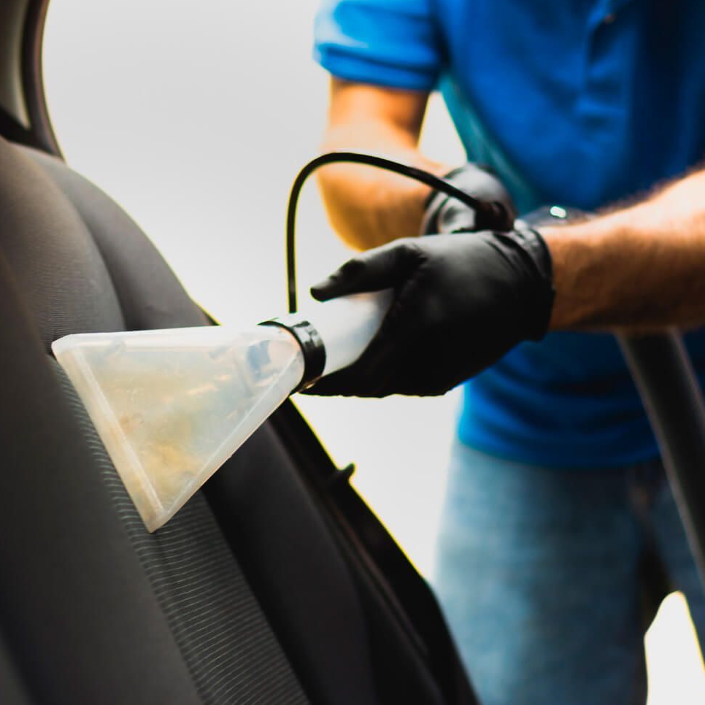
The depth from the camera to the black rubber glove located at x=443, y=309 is 82 centimeters.
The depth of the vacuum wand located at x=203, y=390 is 63 centimeters.
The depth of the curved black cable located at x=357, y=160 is 81 centimeters.
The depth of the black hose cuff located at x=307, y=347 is 68 centimeters.
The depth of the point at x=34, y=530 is 50 centimeters.
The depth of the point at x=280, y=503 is 73 centimeters.
